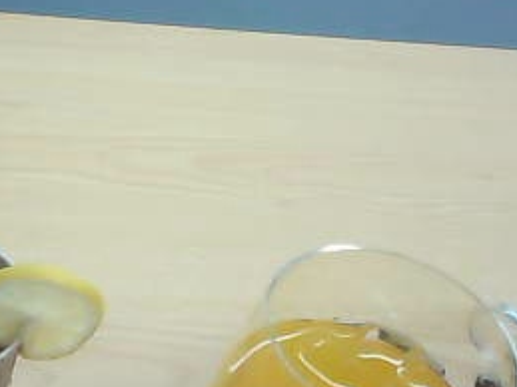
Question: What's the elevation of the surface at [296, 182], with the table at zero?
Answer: 0.000 meters

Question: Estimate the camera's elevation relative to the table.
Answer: 0.355 meters

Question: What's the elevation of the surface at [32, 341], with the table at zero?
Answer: 0.084 meters

